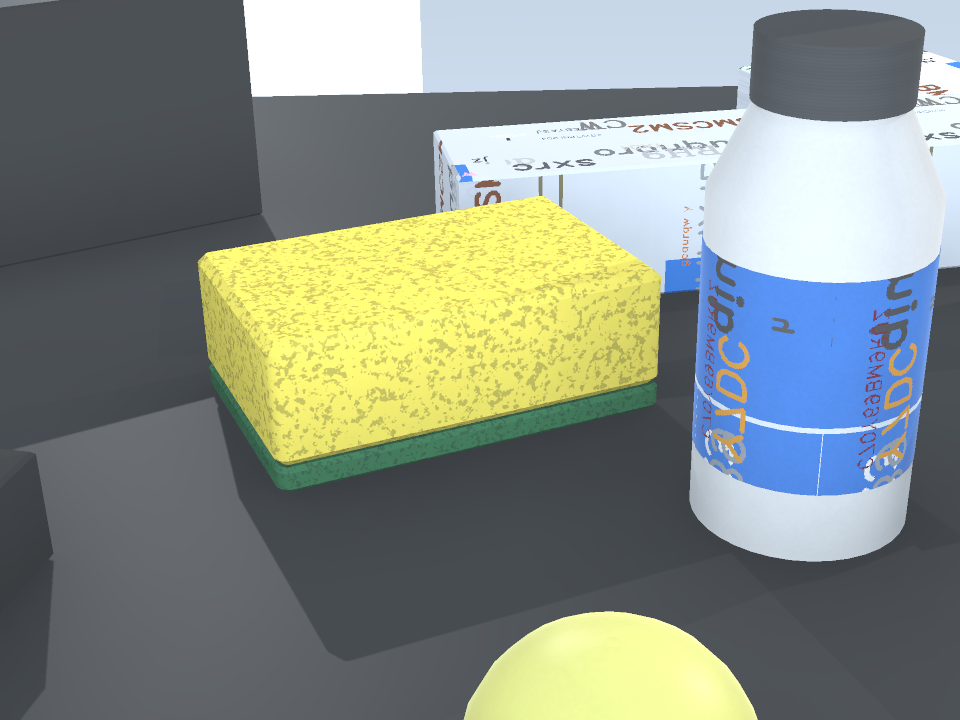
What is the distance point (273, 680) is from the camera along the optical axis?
9.89 inches

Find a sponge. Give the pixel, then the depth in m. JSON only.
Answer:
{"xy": [426, 337], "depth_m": 0.306}

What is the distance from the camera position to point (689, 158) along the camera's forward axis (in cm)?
38.8

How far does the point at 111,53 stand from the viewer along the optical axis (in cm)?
42.1

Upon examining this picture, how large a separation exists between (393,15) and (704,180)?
122.5 centimetres

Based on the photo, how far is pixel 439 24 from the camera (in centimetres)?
410.0

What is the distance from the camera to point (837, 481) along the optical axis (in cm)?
27.3

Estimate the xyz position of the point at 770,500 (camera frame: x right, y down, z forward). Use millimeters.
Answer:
(56, 27, 278)

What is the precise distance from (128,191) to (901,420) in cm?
25.8

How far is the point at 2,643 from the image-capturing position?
0.861 feet

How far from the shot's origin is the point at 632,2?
169.85 inches

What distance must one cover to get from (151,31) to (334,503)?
0.188 metres

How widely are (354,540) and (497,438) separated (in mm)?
48

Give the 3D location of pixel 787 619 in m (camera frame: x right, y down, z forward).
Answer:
(0.057, 0.048, 0.264)

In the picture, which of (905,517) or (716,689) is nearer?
(716,689)

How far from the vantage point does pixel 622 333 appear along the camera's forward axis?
1.074ft

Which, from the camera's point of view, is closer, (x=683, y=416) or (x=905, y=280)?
(x=905, y=280)

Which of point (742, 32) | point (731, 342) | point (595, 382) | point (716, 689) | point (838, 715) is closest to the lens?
point (716, 689)
